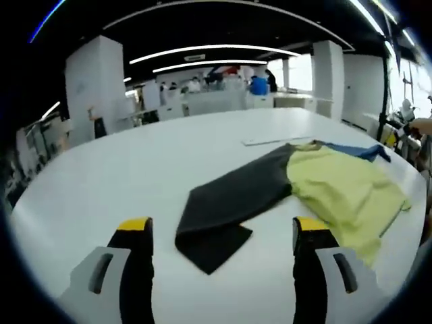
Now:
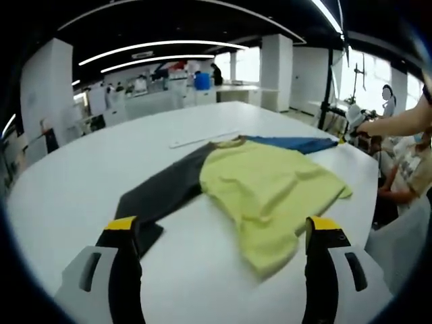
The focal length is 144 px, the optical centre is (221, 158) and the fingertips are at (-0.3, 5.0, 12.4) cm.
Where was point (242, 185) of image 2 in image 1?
[332, 189]
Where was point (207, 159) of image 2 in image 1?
[290, 160]
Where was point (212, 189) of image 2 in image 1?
[305, 190]
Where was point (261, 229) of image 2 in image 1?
[352, 234]
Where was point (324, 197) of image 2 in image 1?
[392, 208]
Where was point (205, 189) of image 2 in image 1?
[296, 190]
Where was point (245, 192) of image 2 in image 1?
[335, 195]
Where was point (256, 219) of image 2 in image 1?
[348, 223]
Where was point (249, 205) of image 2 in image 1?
[340, 209]
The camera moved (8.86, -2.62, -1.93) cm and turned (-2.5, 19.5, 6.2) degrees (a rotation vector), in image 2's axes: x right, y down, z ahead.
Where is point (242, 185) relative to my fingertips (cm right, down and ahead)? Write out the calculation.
In image 1: (332, 189)
Lens distortion: too large to triangulate
Depth by eye ≈ 28.8 cm
Right of the camera = (x - centre x) · depth / focal length = (242 - 221) · 28.8 / 144 = 4.2 cm
Down from the camera = (y - centre y) · depth / focal length = (185 - 158) · 28.8 / 144 = 5.4 cm
Offset = (right, down, depth) - fingertips = (4.2, 5.4, 28.8) - (-0.3, 5.0, 12.4) = (4.5, 0.4, 16.4) cm
Between the fingers? no
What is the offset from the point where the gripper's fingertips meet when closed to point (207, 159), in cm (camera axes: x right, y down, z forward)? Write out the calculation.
In image 1: (290, 160)
Lens distortion: too large to triangulate
Depth by eye ≈ 38.0 cm
Right of the camera = (x - centre x) · depth / focal length = (207 - 221) · 38.0 / 144 = -3.7 cm
Down from the camera = (y - centre y) · depth / focal length = (159 - 158) · 38.0 / 144 = 0.3 cm
Offset = (right, down, depth) - fingertips = (-3.7, 0.3, 38.0) - (-0.3, 5.0, 12.4) = (-3.4, -4.7, 25.6) cm
Between the fingers? no
